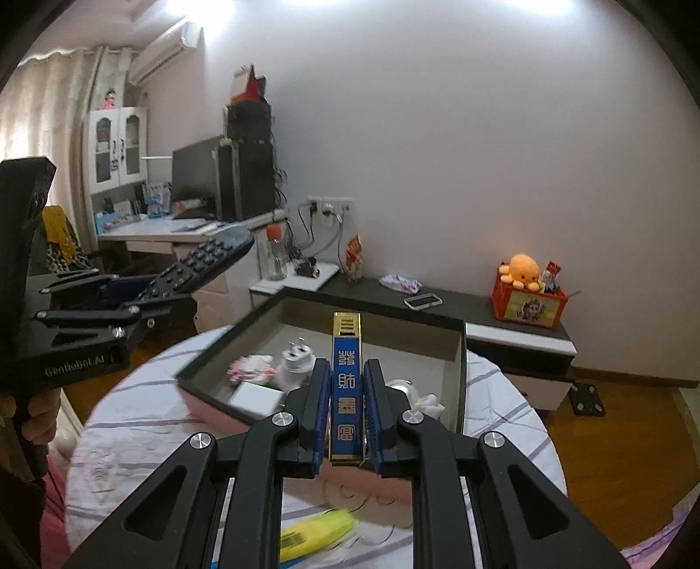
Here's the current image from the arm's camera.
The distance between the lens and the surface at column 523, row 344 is 87 cm.
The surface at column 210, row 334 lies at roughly 40 cm from the camera.
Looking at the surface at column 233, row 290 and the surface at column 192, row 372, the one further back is the surface at column 233, row 290.
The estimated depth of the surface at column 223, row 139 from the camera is 98 cm.
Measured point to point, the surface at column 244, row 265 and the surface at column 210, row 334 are 80 cm apart.
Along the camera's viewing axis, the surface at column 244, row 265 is 113 cm out.
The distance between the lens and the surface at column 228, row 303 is 108 cm.
